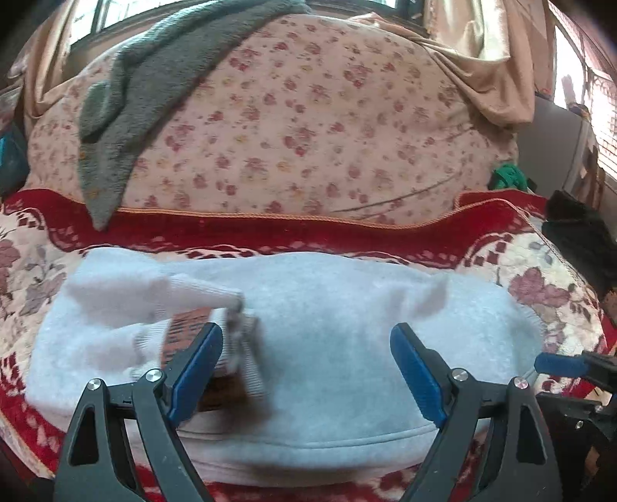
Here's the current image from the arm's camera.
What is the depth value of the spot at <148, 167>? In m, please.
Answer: 0.383 meters
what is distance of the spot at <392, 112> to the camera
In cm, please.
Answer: 44.9 centimeters
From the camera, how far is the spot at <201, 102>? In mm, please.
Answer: 378 millimeters
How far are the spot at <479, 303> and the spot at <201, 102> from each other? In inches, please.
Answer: 23.3 inches
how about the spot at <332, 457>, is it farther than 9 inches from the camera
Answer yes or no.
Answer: no
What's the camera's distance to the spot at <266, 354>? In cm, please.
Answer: 18.0 centimeters
